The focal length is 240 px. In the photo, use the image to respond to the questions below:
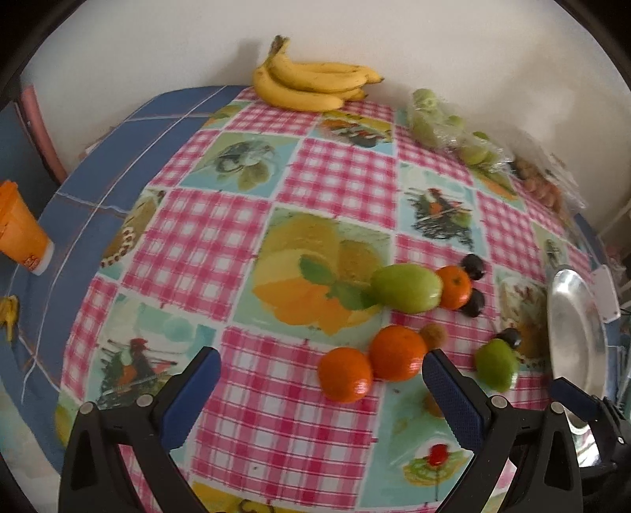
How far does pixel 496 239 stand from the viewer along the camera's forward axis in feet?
0.78

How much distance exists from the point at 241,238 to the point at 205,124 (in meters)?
0.24

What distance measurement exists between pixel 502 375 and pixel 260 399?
187 millimetres

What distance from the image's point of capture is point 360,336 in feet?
0.57

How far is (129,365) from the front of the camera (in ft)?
0.46

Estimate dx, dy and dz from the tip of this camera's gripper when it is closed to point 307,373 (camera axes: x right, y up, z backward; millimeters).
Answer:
(-8, -32, -29)

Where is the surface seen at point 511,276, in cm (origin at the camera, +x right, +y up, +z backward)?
(22.3, 0.2, -21.8)

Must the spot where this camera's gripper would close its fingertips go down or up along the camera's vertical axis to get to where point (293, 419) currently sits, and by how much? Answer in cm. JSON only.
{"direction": "down", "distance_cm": 6.1}

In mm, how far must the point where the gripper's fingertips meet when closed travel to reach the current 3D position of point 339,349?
22

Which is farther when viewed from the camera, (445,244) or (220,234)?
(445,244)

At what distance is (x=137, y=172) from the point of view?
0.23 metres

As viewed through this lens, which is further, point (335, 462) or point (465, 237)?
point (465, 237)

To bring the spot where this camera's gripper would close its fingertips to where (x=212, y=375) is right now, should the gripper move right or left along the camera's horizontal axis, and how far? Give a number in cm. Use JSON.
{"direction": "left", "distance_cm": 4.7}

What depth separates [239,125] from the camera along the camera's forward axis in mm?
283

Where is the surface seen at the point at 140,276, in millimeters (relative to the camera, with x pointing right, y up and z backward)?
(-162, 1, -175)

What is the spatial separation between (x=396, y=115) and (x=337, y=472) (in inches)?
19.42

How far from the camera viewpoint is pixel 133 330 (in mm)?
153

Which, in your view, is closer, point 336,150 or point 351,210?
point 351,210

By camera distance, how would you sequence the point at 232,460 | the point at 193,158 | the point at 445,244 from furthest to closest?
1. the point at 193,158
2. the point at 445,244
3. the point at 232,460

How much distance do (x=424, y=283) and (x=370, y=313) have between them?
4.9 cm

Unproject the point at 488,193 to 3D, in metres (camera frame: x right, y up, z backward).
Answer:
(0.246, 0.124, -0.276)

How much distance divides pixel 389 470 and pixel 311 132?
0.37 meters

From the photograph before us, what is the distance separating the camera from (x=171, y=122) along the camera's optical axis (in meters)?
0.29

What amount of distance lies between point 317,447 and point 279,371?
61 millimetres

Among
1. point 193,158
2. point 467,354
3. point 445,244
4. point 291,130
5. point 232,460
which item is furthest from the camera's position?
point 291,130

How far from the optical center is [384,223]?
22.5 centimetres

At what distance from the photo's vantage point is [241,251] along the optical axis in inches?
7.74
